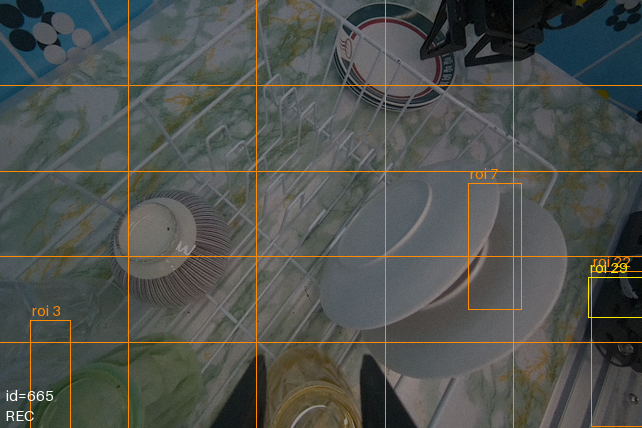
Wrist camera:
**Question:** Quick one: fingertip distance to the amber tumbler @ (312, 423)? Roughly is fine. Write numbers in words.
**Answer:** four inches

